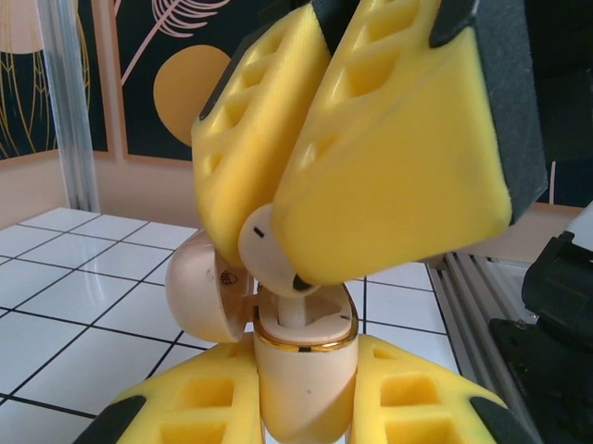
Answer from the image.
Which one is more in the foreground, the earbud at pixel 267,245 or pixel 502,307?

Closer: the earbud at pixel 267,245

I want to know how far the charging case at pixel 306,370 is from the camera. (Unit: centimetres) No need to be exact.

About 7cm from the camera.

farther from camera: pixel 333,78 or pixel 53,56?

Looks like pixel 53,56.

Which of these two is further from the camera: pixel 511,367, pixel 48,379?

Pixel 511,367 is the more distant one.

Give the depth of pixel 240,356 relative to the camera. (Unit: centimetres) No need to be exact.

Estimated at 8cm.

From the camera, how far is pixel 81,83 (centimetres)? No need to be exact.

I'd estimate 68cm.

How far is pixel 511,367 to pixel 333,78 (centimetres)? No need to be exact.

Around 42cm.

